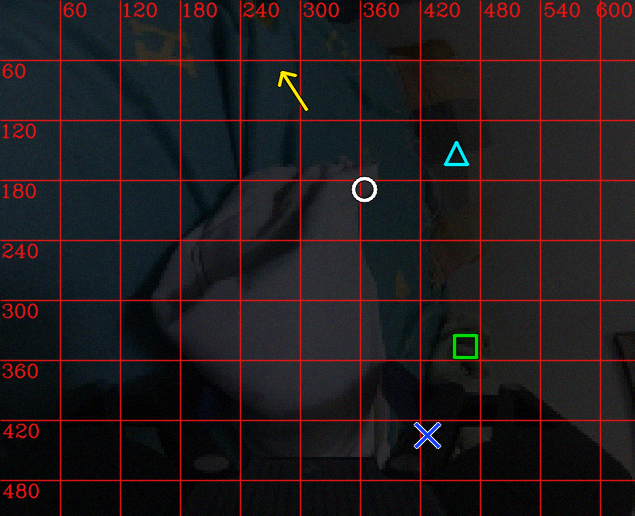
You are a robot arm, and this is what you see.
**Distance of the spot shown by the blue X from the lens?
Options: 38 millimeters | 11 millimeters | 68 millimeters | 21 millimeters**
68 millimeters

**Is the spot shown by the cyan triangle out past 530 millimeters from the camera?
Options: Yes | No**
Yes

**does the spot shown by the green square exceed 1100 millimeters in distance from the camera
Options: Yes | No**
No

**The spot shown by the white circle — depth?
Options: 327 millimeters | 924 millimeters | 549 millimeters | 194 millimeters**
194 millimeters

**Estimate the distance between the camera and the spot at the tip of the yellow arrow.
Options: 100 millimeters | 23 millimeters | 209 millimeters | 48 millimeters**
209 millimeters

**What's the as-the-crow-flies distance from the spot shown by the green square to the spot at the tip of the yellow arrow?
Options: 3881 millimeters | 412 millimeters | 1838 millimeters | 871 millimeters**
871 millimeters

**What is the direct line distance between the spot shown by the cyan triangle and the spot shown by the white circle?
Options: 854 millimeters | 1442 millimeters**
854 millimeters

